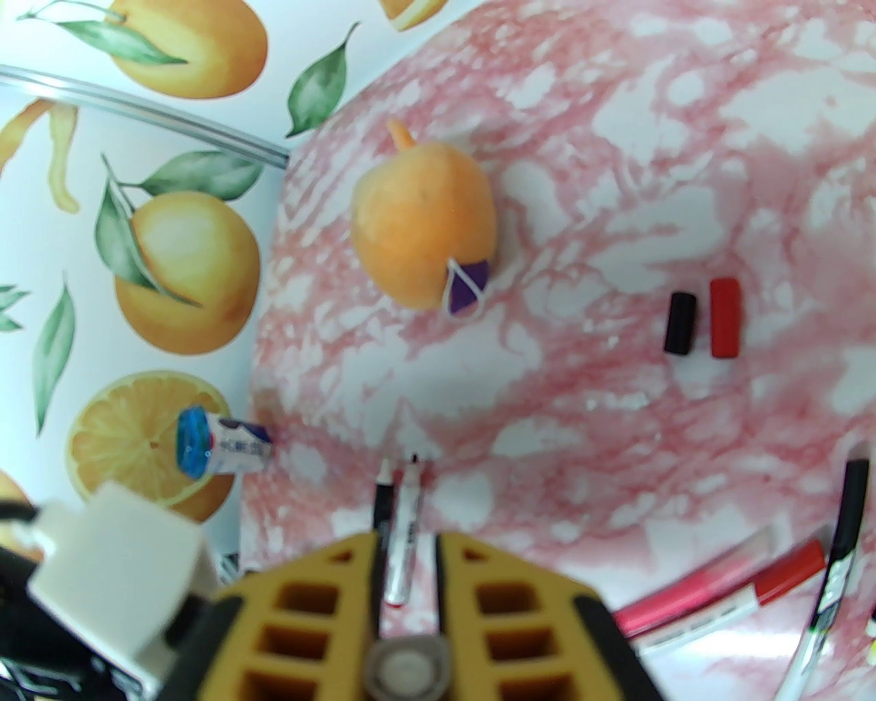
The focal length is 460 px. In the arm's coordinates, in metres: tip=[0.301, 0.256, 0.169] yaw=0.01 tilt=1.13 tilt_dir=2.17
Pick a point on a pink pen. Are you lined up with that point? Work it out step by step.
Pink pen: at (692, 582)
Where the gripper would land if lowered vertically: (668, 502)
Offset right in the image ≈ 0.016 m
Offset up in the image ≈ -0.043 m
Image right, in the arm's axes = (cos(yaw), sin(yaw)) = (cos(0.01), sin(0.01)) = (1.000, 0.010)
Image up, in the arm's axes = (-sin(yaw), cos(yaw)) = (-0.010, 1.000)
Move = offset right × image right + offset up × image up = 0.016 × (1.000, 0.010) + (-0.043) × (-0.010, 1.000) = (0.016, -0.043) m
Target = tip + move = (0.301, 0.256) + (0.016, -0.043) = (0.317, 0.213) m
Distance to move = √(0.016² + (-0.043)²) = 0.046 m
Lined up (within 0.02 m)? 0.046 ≥ 0.02, so no
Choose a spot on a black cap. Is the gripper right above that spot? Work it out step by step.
Black cap: at (679, 323)
Where the gripper would land if lowered vertically: (668, 502)
Offset right in the image ≈ 0.023 m
Offset up in the image ≈ 0.086 m
Image right, in the arm's axes = (cos(yaw), sin(yaw)) = (cos(0.01), sin(0.01)) = (1.000, 0.010)
Image up, in the arm's axes = (-sin(yaw), cos(yaw)) = (-0.010, 1.000)
Move = offset right × image right + offset up × image up = 0.023 × (1.000, 0.010) + 0.086 × (-0.010, 1.000) = (0.022, 0.086) m
Target = tip + move = (0.301, 0.256) + (0.022, 0.086) = (0.323, 0.342) m
Distance to move = √(0.022² + 0.086²) = 0.089 m
Lined up (within 0.02 m)? 0.089 ≥ 0.02, so no
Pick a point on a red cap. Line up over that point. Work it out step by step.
Red cap: at (726, 317)
Where the gripper would land if lowered vertically: (668, 502)
Offset right in the image ≈ 0.048 m
Offset up in the image ≈ 0.082 m
Image right, in the arm's axes = (cos(yaw), sin(yaw)) = (cos(0.01), sin(0.01)) = (1.000, 0.010)
Image up, in the arm's axes = (-sin(yaw), cos(yaw)) = (-0.010, 1.000)
Move = offset right × image right + offset up × image up = 0.048 × (1.000, 0.010) + 0.082 × (-0.010, 1.000) = (0.047, 0.082) m
Target = tip + move = (0.301, 0.256) + (0.047, 0.082) = (0.348, 0.338) m
Distance to move = √(0.047² + 0.082²) = 0.095 m
Lined up already (within 0.02 m)? 0.095 ≥ 0.02, so no
